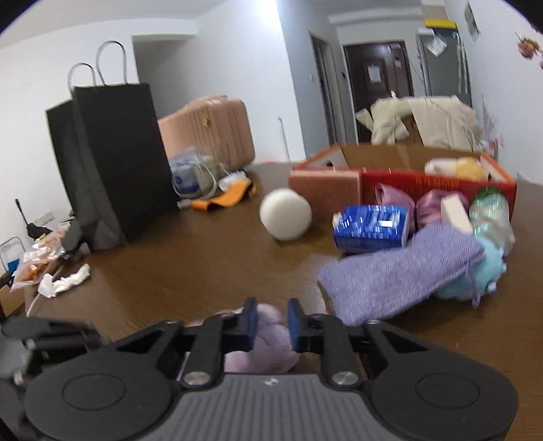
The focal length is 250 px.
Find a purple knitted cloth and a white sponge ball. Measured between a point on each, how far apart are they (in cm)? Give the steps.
Purple knitted cloth: at (400, 275), depth ≈ 17.2 cm
White sponge ball: at (285, 214), depth ≈ 30.5 cm
Offset in the image plane ≈ 10.1 cm
Depth offset = 30.5 - 17.2 = 13.3 cm
Distance = √(offset in the image plane² + depth offset²) = √(10.1² + 13.3²) = 16.7 cm
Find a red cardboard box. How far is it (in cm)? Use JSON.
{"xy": [438, 183], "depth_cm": 25.9}
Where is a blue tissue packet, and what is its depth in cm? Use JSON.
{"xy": [372, 226], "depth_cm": 24.4}
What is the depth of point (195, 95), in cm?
309.9
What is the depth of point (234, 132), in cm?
66.0
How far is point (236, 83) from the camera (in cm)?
271.5
